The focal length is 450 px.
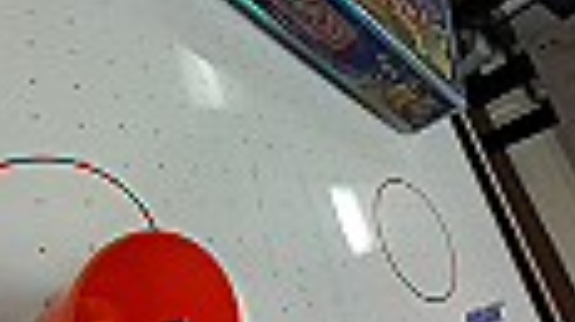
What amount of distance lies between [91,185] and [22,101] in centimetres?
6.2

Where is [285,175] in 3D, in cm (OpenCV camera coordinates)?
(-0.3, 1.2, 37.1)

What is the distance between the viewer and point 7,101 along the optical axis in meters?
0.241

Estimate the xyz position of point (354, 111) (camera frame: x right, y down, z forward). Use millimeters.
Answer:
(71, -54, 489)

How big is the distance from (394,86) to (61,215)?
0.352 meters

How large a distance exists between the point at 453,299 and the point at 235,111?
0.947ft

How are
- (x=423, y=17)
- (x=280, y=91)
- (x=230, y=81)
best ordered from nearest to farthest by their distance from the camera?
1. (x=230, y=81)
2. (x=280, y=91)
3. (x=423, y=17)

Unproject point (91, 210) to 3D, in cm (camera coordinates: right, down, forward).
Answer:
(-11.1, 2.8, 24.9)

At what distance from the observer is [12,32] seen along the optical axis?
0.852 feet

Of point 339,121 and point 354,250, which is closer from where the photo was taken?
point 354,250

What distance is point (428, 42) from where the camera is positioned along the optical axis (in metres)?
0.503

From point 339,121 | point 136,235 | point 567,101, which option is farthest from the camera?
point 567,101

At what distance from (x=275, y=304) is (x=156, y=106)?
0.526ft

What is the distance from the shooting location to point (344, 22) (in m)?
0.423

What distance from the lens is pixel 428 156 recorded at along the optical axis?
0.563 m

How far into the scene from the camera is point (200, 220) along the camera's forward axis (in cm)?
29.7

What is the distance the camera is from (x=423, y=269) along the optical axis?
451 millimetres

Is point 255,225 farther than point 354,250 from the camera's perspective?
No

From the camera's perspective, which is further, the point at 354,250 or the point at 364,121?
the point at 364,121

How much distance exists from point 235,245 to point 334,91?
23.2 centimetres

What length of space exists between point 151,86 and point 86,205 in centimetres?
10.4

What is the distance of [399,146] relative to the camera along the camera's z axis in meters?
0.522

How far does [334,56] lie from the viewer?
1.478ft
